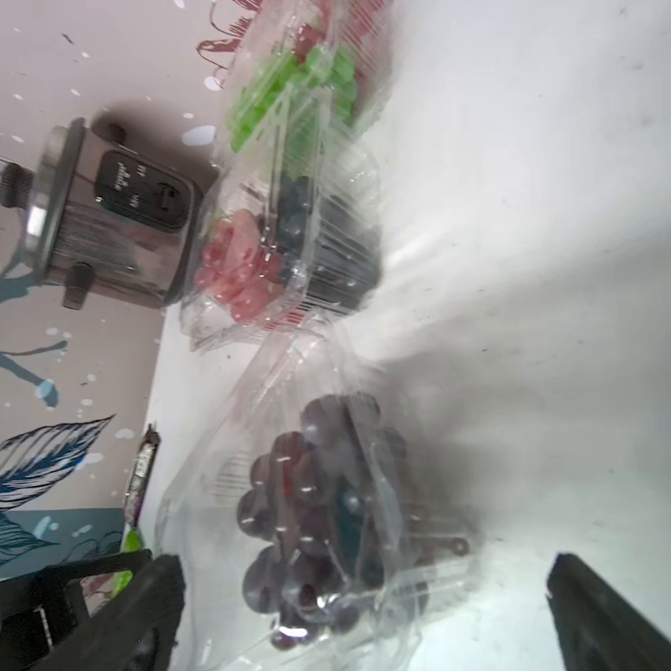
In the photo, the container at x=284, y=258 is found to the left of the gripper.
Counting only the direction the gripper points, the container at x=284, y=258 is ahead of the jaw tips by 0.16 m.
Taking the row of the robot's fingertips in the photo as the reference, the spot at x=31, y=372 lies above it.
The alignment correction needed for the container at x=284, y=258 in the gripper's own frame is 0.05 m left and 0.03 m up.
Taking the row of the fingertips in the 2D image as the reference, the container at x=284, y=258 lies above it.
